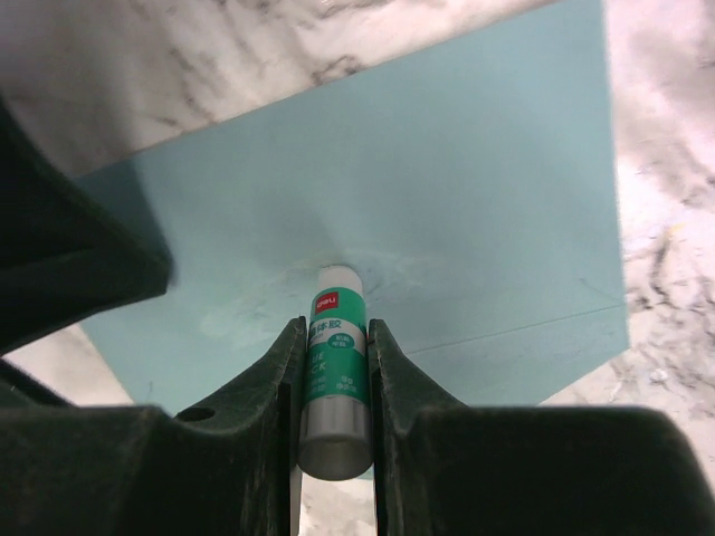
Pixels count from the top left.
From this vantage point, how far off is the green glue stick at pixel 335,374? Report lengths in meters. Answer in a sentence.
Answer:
The green glue stick at pixel 335,374 has a depth from the camera of 0.118 m.
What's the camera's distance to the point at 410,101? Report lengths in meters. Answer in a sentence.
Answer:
Looking through the camera, the point at 410,101 is about 0.142 m away.
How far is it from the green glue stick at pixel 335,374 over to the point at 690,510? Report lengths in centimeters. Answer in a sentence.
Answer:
As the crow flies, the green glue stick at pixel 335,374 to the point at 690,510 is 9.4 cm.
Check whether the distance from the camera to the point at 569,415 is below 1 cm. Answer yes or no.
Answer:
No.
